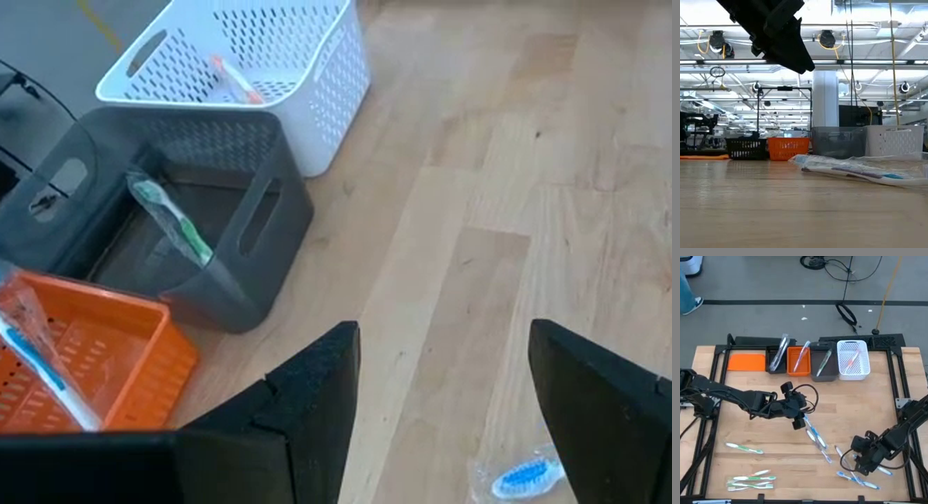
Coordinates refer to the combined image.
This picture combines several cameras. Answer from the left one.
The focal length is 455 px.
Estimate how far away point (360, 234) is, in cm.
33.7
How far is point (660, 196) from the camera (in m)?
0.29
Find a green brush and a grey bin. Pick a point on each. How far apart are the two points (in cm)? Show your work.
Green brush: pixel (186, 227), depth ~ 36.0 cm
Grey bin: pixel (250, 266), depth ~ 28.4 cm
Gap across the image ~ 8.2 cm
Depth gap = 36.0 - 28.4 = 7.6 cm
Straight-line distance = sqrt(gap across the image**2 + depth gap**2) = sqrt(8.2**2 + 7.6**2) = 11.2 cm
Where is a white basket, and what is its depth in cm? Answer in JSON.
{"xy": [328, 63], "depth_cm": 33.6}
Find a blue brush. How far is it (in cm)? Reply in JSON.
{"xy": [11, 343], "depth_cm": 28.9}
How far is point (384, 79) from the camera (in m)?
0.42
